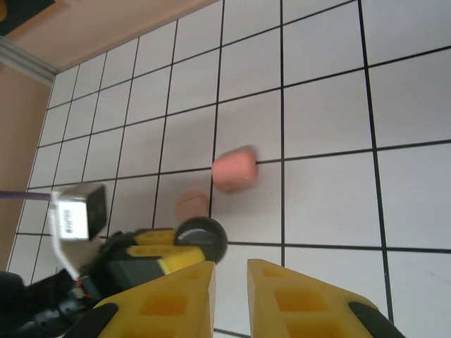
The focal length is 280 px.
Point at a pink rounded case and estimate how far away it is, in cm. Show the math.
Position in the image: (234, 170)
Edges: (213, 178), (257, 163)
Size in the image = √((257 - 213)² + (178 - 163)²) = 46 px
Actual size ≈ 6.0 cm
Depth = focal length × actual size / size in the image = 280 × 6.0 / 46 = 36.5 cm
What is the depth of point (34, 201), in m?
0.603
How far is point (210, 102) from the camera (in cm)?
42.1
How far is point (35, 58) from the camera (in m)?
0.707
